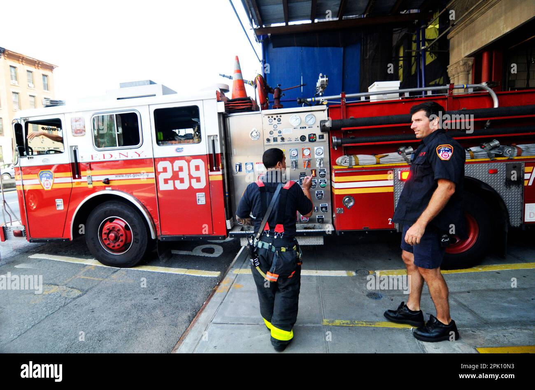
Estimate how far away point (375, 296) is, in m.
3.731
